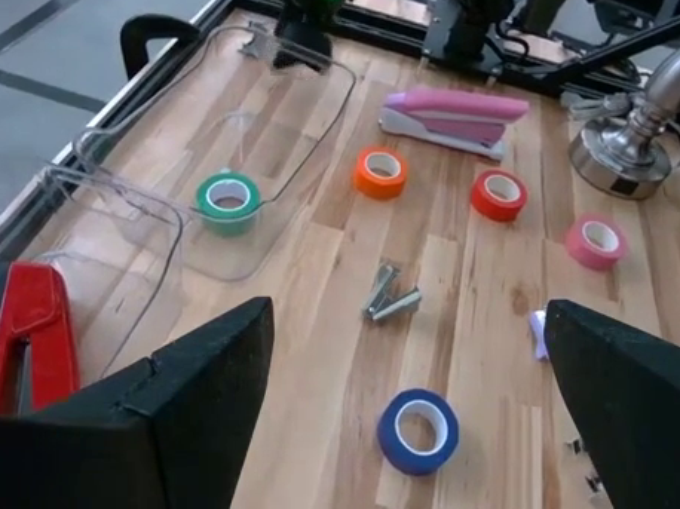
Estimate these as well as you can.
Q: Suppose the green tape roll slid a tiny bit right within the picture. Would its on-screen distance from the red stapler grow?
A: Yes.
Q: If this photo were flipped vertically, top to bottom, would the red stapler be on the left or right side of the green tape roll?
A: Left.
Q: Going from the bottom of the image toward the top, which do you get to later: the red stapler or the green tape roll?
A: The green tape roll.
